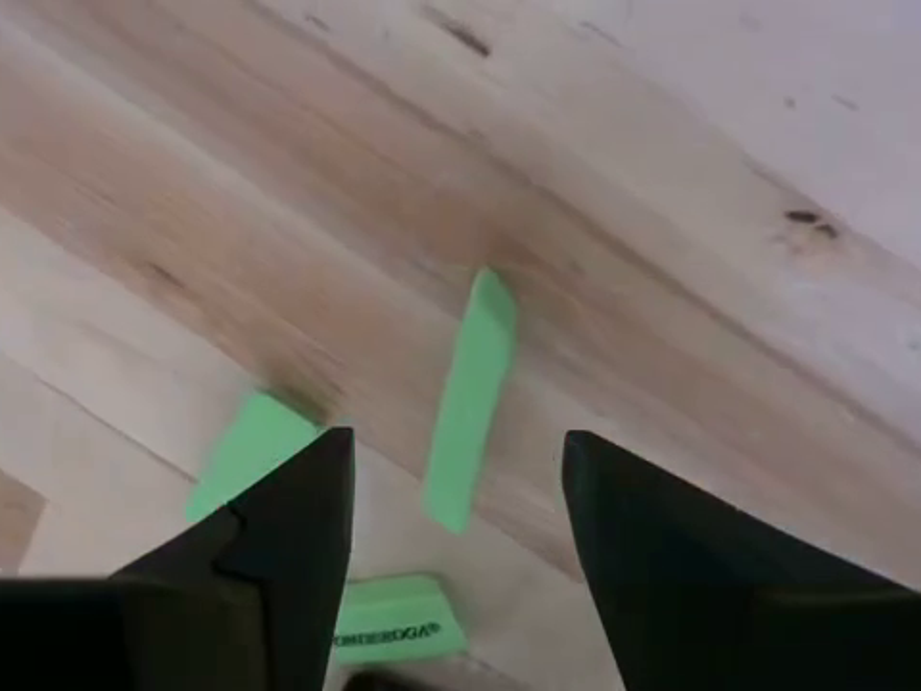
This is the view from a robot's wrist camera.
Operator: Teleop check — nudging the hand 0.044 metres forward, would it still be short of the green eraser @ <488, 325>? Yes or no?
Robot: no
